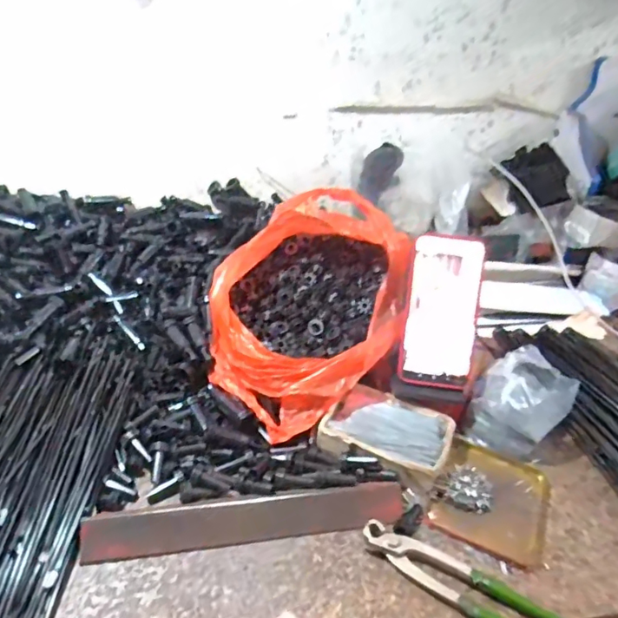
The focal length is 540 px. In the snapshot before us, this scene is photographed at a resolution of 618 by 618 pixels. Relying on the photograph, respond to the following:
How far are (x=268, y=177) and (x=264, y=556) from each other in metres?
0.590

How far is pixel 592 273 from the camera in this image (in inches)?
33.65

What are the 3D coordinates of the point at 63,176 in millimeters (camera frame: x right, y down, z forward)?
(-381, -206, 834)

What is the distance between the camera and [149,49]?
2.488 feet

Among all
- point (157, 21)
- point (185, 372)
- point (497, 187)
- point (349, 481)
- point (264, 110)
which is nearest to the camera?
point (349, 481)

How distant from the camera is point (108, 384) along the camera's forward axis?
583mm

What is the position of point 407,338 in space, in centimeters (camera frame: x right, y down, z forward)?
(10.8, 3.3, 58.9)

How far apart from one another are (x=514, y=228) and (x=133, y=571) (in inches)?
28.57

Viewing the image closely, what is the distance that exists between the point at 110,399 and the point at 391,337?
310 millimetres

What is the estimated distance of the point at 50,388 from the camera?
0.588 m

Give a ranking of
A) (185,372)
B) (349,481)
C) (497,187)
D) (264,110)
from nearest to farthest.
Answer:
(349,481), (185,372), (264,110), (497,187)

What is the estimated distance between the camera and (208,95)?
31.55 inches

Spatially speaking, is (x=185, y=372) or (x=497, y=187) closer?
(x=185, y=372)

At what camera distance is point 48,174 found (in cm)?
82.8

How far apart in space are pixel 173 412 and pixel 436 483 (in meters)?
0.285

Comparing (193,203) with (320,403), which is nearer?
(320,403)

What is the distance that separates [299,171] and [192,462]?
517 mm

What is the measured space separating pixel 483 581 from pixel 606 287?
571 mm

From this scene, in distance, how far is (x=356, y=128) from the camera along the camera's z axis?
33.60 inches

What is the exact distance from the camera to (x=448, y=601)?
44.2 cm

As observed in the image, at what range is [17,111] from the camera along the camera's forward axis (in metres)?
0.790

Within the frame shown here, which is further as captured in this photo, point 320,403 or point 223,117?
point 223,117

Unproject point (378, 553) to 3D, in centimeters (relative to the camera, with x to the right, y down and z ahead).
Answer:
(6.1, 21.7, 47.7)
